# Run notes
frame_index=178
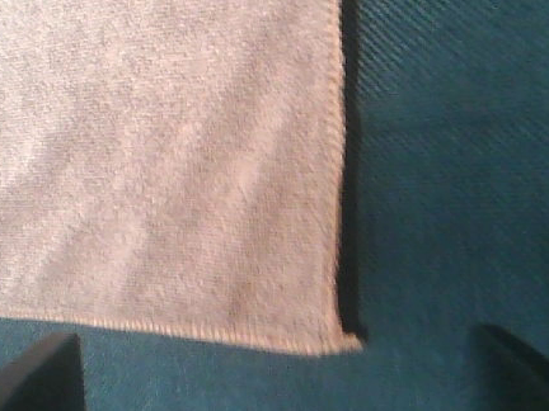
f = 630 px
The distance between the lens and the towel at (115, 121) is 21 cm.
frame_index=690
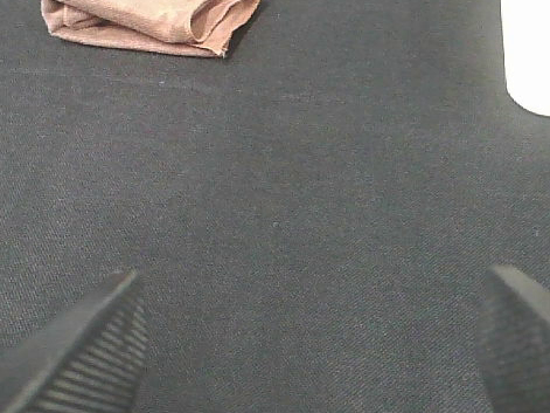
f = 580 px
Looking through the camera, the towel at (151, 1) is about 52 cm away.
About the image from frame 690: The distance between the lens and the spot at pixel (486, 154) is 44 cm.
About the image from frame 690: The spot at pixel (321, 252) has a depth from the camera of 40 cm.
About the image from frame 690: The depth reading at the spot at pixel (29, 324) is 39 cm.
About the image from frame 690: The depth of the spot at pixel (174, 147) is 47 cm.
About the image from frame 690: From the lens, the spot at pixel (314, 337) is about 37 cm away.
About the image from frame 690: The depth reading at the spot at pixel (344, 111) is 48 cm.
